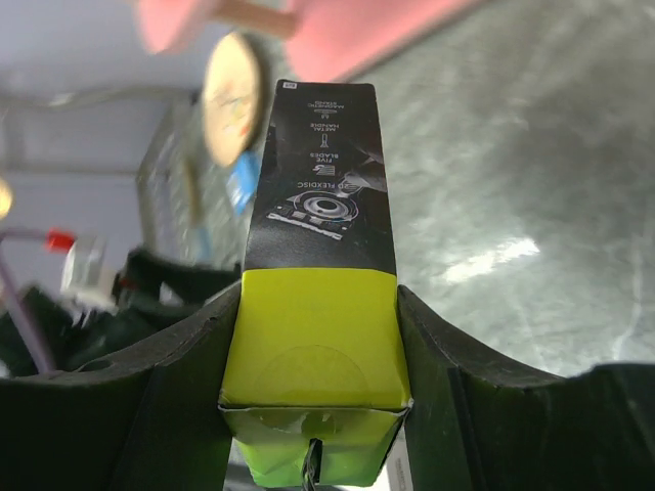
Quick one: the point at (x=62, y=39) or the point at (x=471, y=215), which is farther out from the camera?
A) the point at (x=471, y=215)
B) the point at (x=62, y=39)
B
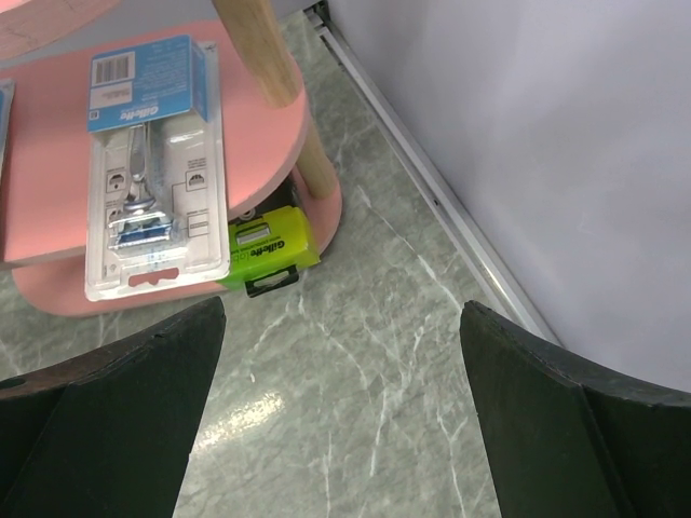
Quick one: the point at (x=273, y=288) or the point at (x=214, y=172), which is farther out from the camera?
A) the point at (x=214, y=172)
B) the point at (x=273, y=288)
B
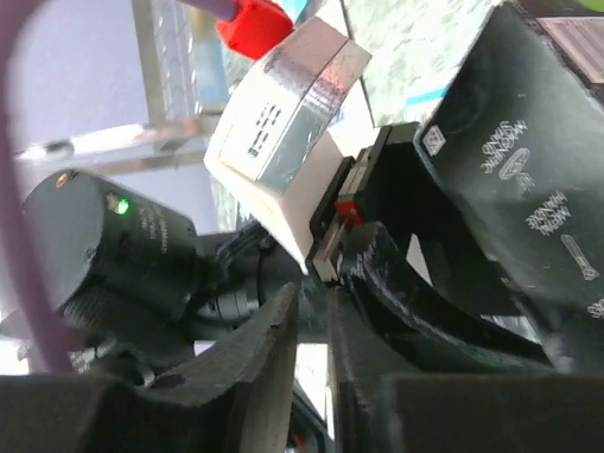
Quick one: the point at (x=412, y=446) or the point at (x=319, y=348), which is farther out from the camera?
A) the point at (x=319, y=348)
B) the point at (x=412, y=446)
A
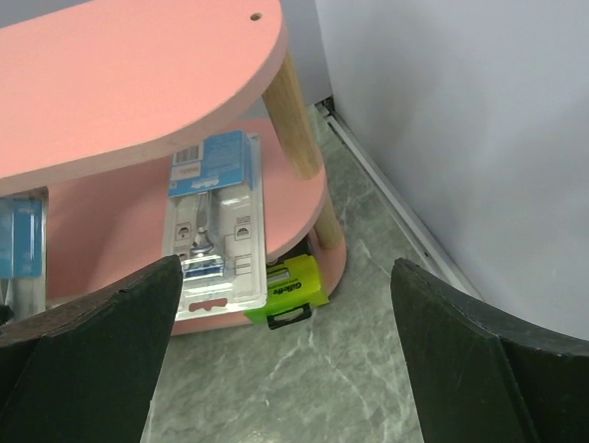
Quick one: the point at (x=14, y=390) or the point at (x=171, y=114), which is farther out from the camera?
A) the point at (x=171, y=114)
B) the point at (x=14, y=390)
A
